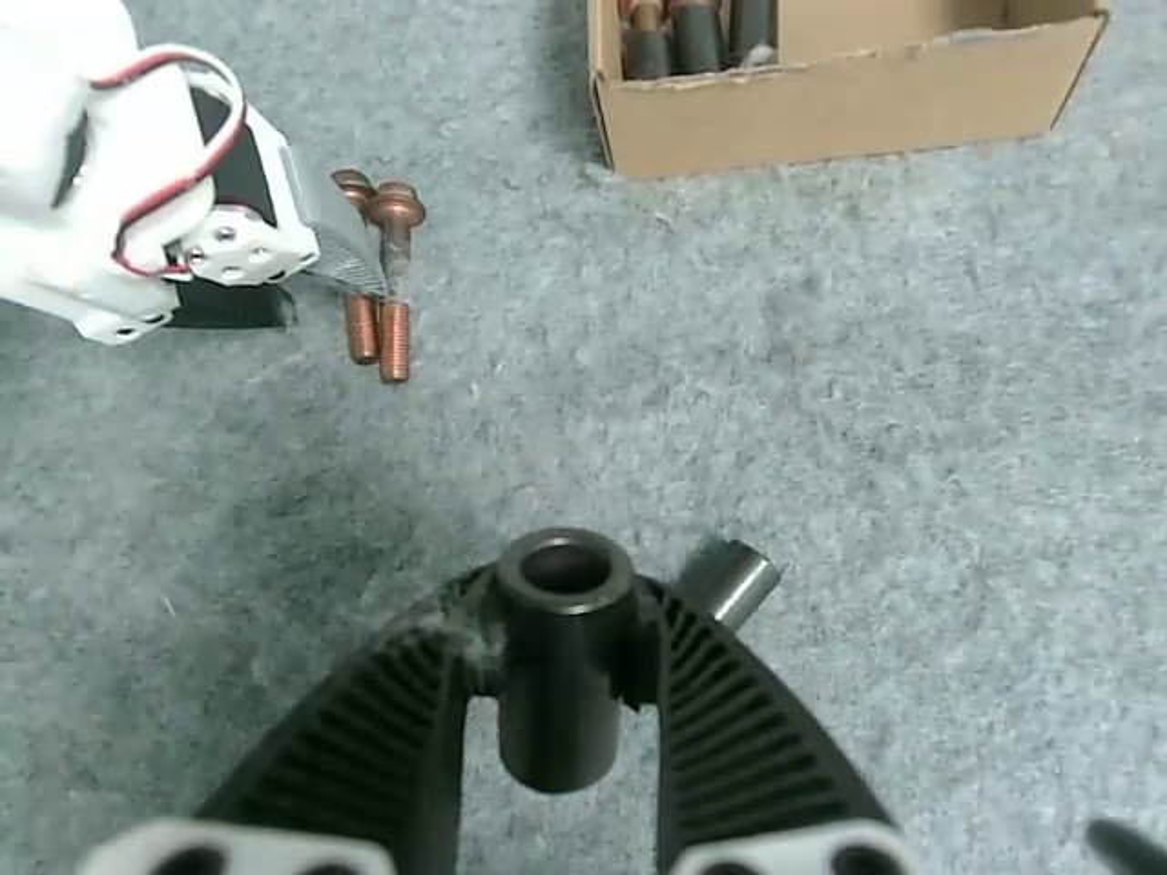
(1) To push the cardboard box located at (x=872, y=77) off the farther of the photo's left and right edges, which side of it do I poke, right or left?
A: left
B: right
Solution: B
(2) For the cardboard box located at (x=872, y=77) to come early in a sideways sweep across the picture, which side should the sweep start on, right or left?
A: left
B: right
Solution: B
